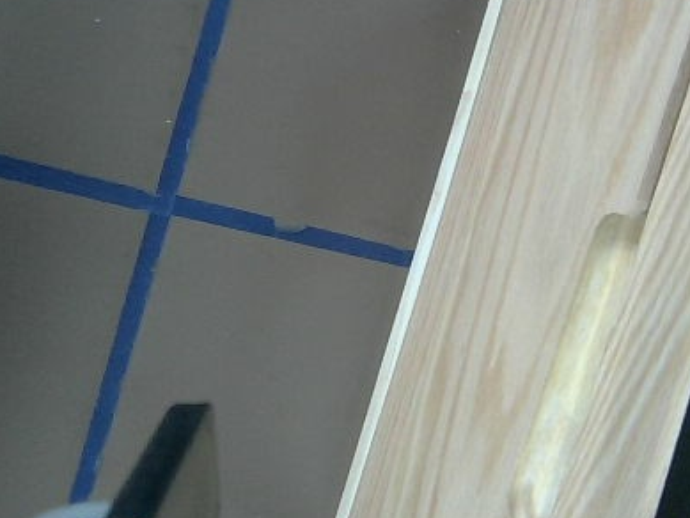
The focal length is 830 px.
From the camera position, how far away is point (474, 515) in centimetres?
34.1

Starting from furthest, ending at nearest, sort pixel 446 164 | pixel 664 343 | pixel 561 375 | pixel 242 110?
pixel 446 164, pixel 242 110, pixel 561 375, pixel 664 343

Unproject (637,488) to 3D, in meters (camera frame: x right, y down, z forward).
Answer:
(0.092, 0.072, 0.258)

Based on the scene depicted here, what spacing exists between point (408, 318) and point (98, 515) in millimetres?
325

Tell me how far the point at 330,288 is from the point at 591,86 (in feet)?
0.57

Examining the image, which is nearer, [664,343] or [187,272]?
[664,343]

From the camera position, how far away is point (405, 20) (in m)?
0.41

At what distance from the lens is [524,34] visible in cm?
38.4

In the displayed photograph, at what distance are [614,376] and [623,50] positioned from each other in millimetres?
125

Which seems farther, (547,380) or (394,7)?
(394,7)

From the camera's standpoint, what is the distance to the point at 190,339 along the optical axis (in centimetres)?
41.6

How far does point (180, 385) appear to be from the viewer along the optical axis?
1.376 ft

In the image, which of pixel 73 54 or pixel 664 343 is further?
pixel 73 54

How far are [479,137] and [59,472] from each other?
25.9 centimetres

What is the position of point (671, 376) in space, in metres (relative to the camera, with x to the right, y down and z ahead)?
(0.102, 0.037, 0.255)

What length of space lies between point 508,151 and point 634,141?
8.7 centimetres

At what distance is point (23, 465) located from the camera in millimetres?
406

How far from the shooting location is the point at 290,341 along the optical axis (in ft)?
1.42

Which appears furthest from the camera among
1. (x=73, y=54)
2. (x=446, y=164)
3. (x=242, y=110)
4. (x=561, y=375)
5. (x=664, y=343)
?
(x=446, y=164)

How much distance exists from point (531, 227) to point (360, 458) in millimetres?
175

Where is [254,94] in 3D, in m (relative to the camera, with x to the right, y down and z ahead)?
(-0.043, -0.078, 0.397)

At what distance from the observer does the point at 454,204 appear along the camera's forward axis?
1.356 ft

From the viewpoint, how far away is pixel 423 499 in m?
0.38
